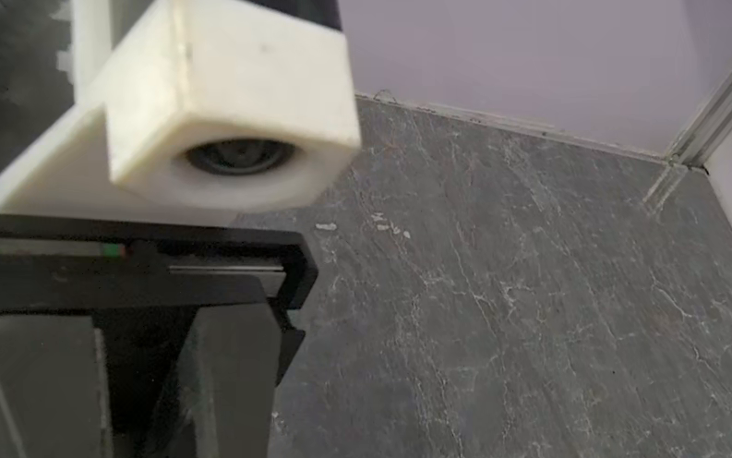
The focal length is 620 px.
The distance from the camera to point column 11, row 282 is 5.4 inches.
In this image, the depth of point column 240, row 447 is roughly 5.6 inches.
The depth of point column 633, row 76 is 27.1 inches.
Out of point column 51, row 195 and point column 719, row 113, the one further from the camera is point column 719, row 113.
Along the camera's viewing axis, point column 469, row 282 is 20.5 inches out.
